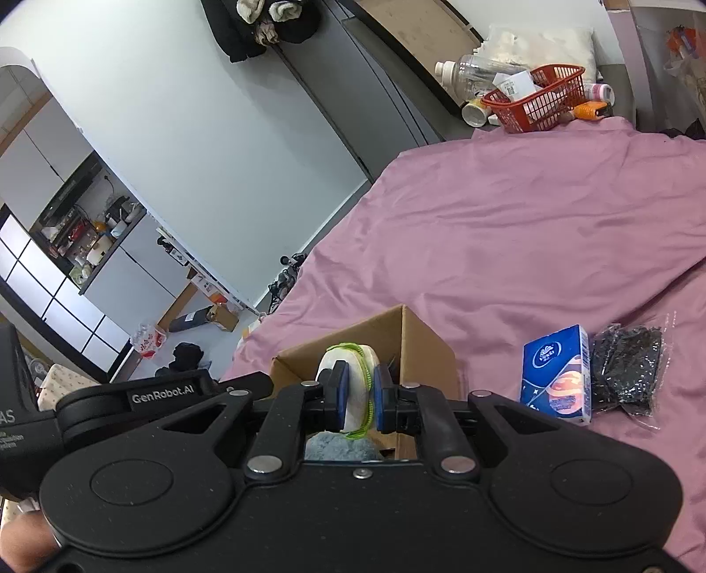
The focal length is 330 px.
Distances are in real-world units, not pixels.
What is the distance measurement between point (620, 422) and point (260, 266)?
1497 mm

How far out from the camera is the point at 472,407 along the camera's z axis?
0.086 meters

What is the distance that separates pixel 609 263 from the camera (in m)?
0.248

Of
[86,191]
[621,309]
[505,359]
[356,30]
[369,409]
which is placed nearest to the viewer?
[369,409]

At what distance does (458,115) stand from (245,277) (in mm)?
1149

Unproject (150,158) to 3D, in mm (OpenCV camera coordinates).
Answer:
(-869, -540, 1070)

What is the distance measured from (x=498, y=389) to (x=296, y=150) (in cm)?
150.3

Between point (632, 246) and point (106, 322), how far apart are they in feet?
10.893

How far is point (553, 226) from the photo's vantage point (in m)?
0.322

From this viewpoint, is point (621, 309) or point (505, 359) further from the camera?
point (505, 359)

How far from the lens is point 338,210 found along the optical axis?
1.685 meters

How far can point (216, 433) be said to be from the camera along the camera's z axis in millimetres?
65

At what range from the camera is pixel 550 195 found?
356 millimetres

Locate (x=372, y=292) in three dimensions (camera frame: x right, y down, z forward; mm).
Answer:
(14, 4, 439)

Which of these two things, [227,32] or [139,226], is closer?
[227,32]

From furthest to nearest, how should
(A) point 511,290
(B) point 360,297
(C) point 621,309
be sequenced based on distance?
(B) point 360,297 → (A) point 511,290 → (C) point 621,309

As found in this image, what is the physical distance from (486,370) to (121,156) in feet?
4.703

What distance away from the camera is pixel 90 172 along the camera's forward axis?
189.4 centimetres

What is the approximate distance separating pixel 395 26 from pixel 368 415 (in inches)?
33.72

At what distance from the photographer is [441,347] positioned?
0.862 feet

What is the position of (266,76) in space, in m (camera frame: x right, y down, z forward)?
(-0.452, -1.009, 1.275)

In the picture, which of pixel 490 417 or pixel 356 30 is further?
pixel 356 30

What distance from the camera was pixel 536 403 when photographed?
0.623ft
